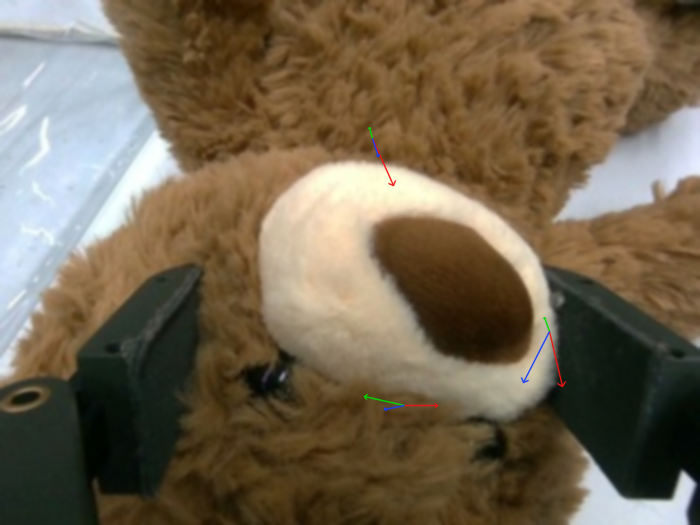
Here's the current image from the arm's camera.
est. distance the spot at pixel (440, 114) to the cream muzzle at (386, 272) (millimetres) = 80
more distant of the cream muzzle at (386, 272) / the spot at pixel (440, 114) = spot at pixel (440, 114)
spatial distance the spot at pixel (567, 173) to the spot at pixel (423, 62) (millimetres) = 58
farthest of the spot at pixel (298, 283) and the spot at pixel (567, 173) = spot at pixel (567, 173)
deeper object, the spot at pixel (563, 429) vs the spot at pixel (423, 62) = spot at pixel (423, 62)
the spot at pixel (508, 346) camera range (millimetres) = 83
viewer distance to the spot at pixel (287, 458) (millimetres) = 79
